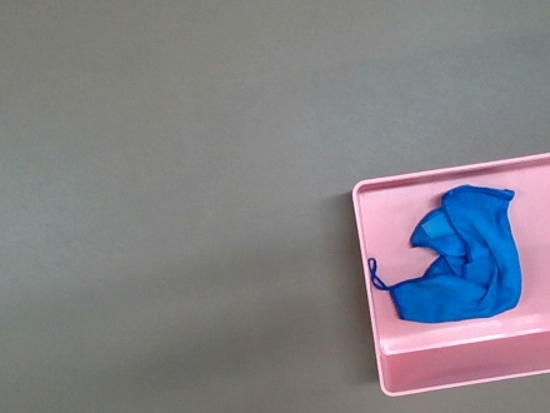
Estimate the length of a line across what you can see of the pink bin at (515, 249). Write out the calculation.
True span ≈ 25.9 cm
Edges: (503, 162), (534, 373)
Span in pixels = √((534 - 503)² + (373 - 162)²) = 213 px
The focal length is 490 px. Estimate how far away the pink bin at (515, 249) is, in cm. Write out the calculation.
Distance from the camera = focal length × true span / span in pixels = 490 × 25.9 / 213 = 59.6 cm
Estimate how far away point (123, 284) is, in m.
0.630
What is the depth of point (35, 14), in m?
0.573
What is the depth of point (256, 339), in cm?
64.2
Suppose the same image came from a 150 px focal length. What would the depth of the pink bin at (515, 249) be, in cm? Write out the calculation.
Distance from the camera = focal length × true span / span in pixels = 150 × 25.9 / 213 = 18.2 cm
